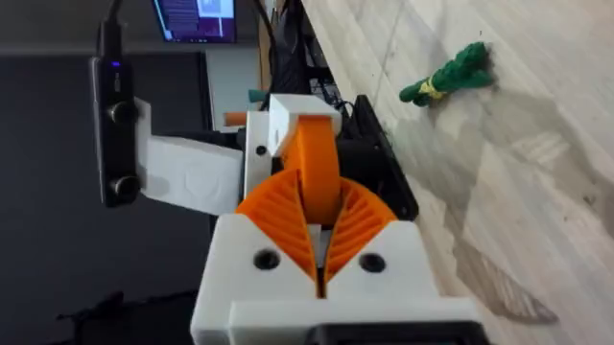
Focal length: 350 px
camera to the wedge seen at (317,172) distance pls
Answer: 6.2 inches.
Find out if the surface at (122,216) is farther than 30 inches from the camera
Reply YES or NO.
Answer: YES.
Find how much deeper the surface at (166,64) is than the surface at (365,61) in this image.
Answer: 80.6 inches.
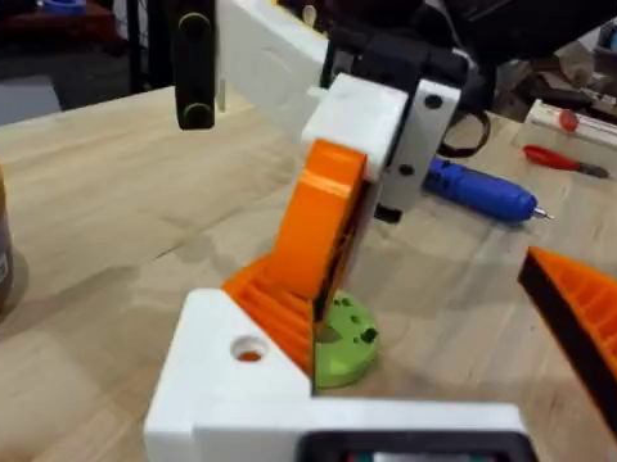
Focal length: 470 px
camera to the holder seen at (346,357) distance pls
Answer: 13.0 inches.
Find out if the surface at (474,195) is farther than 10 inches from the camera
Reply YES or NO.
Answer: YES.
Find how much deeper the surface at (607,177) is than the surface at (383,316) in this image.
Answer: 12.7 inches.
